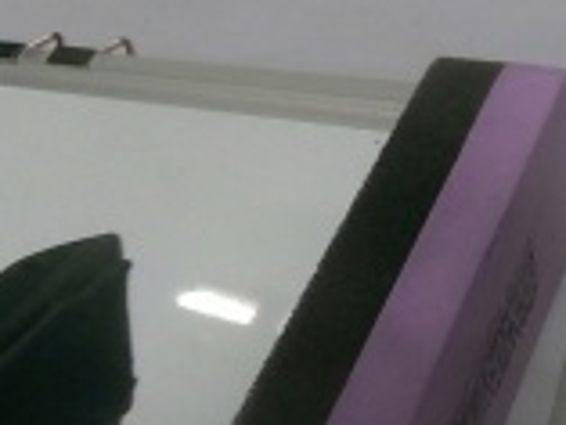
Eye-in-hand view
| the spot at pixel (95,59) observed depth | 27.5 cm |
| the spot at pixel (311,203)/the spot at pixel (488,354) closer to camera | the spot at pixel (488,354) |
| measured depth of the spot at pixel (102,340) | 8.5 cm |
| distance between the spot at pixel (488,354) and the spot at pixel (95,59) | 18.6 cm |
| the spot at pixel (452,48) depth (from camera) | 23.9 cm |
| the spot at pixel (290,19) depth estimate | 27.2 cm |
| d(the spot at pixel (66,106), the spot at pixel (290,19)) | 7.9 cm |
